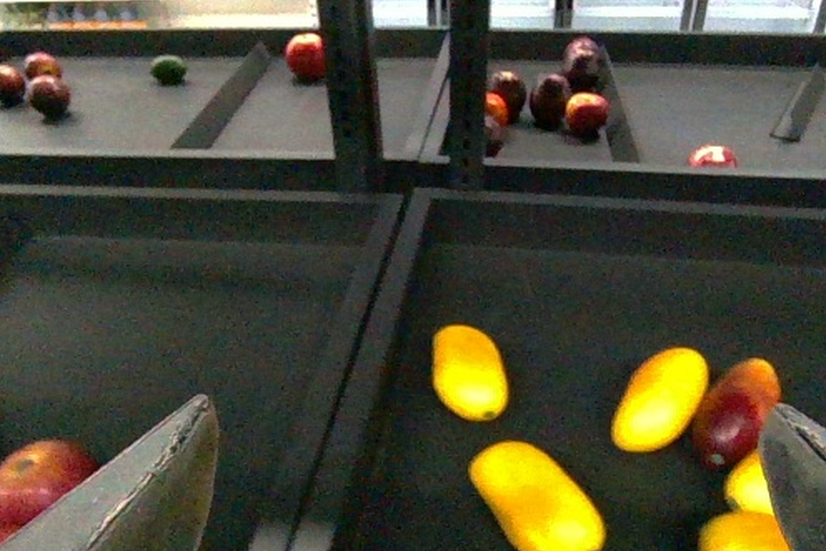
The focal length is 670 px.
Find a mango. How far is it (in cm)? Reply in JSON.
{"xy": [668, 385], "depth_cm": 58.2}
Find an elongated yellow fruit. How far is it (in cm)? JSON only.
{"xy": [545, 516], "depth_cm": 48.3}
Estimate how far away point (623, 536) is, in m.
0.513
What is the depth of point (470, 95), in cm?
79.8
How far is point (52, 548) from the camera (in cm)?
6.7
